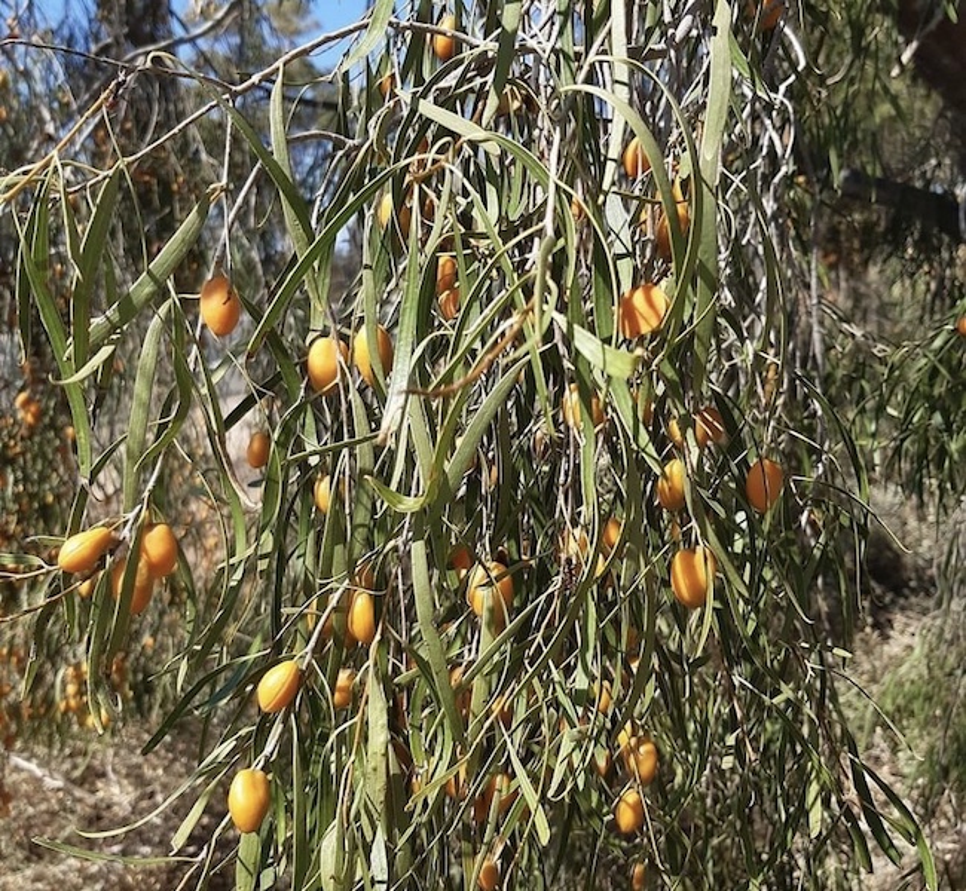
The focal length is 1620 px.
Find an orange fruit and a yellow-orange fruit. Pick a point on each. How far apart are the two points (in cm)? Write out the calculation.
Orange fruit: pixel (248, 799), depth ≈ 39.5 cm
Yellow-orange fruit: pixel (491, 591), depth ≈ 42.2 cm
Gap in the image plane ≈ 7.6 cm
Depth gap = 42.2 - 39.5 = 2.7 cm
Straight-line distance = √(gap in the image plane² + depth gap²) = √(7.6² + 2.7²) = 8.1 cm
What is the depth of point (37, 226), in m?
0.35
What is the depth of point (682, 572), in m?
0.41
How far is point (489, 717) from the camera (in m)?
0.41
